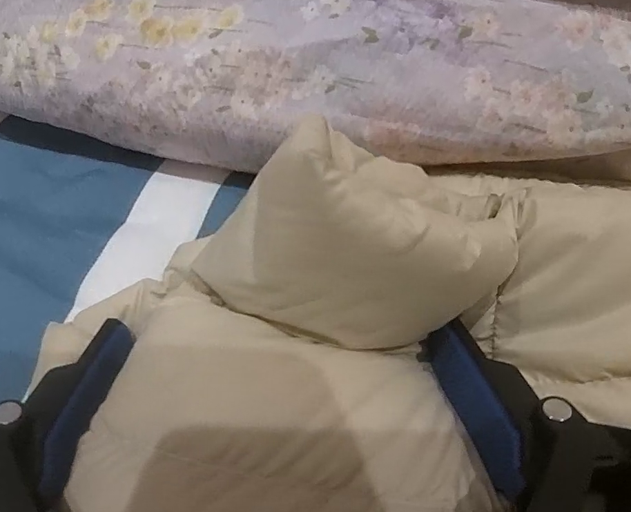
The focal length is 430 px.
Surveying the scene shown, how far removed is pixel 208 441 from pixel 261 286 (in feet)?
0.12

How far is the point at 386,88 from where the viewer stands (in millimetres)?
115

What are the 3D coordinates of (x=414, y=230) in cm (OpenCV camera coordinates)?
(2.0, -0.5, 8.2)

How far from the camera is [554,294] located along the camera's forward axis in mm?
96

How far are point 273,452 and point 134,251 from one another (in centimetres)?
8.7

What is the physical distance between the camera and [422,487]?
7.5cm

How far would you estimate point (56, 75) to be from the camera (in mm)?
125

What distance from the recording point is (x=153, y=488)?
0.223ft

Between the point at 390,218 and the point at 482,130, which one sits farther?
the point at 482,130

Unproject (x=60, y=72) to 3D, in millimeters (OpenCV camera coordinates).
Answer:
(-93, -66, 124)

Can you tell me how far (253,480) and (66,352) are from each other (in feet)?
0.20

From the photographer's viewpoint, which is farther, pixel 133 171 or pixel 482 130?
pixel 133 171

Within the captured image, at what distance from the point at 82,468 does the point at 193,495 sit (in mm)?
23

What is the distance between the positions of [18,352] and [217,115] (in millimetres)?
102

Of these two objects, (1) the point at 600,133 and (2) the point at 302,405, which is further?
(1) the point at 600,133

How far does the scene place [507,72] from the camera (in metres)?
0.11

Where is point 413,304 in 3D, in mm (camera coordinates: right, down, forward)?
(22, 11, 92)

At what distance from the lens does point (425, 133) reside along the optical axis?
0.381 feet

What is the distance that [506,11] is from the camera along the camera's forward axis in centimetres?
10.4

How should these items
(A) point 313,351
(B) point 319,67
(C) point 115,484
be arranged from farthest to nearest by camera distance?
1. (B) point 319,67
2. (A) point 313,351
3. (C) point 115,484

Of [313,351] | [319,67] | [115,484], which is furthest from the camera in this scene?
[319,67]

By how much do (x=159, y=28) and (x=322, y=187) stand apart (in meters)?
0.09

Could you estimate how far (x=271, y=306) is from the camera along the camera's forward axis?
0.10 meters
